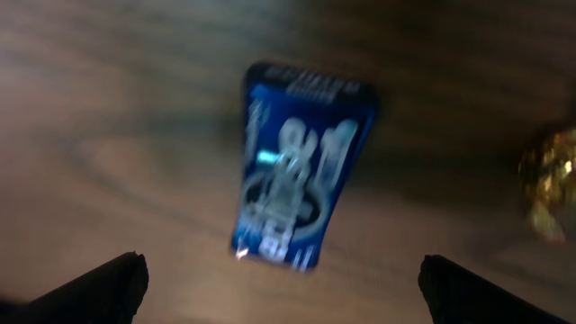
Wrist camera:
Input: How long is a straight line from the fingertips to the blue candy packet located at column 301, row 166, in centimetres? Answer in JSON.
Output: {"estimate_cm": 3.1}
